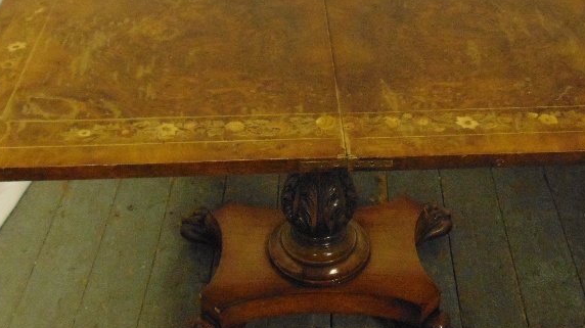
Which one's further back, the mahogany base @ 285,296 or the inlaid table top @ 324,39?
Options: the mahogany base | the inlaid table top
the mahogany base
